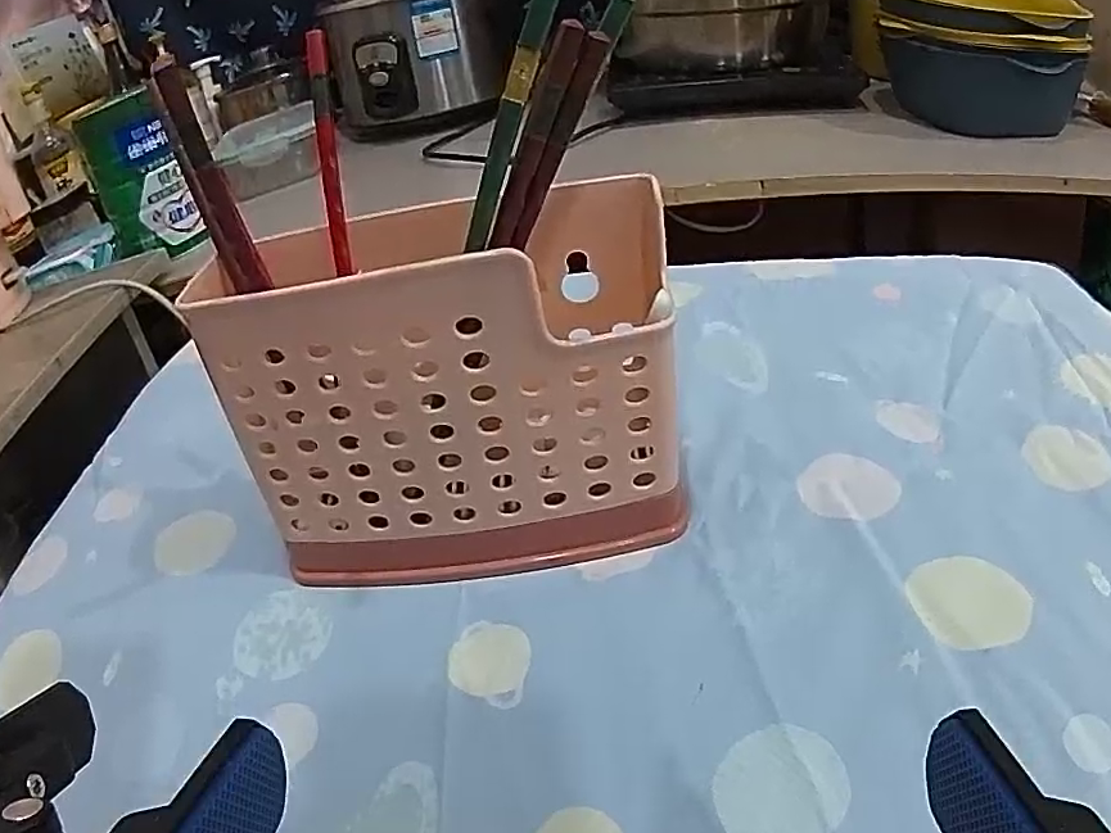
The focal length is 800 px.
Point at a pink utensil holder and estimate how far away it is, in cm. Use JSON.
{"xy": [421, 421], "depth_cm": 29.3}
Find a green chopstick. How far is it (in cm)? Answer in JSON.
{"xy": [542, 4], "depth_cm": 18.8}
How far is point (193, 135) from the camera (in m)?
0.194
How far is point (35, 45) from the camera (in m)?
0.819
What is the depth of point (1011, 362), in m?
0.418
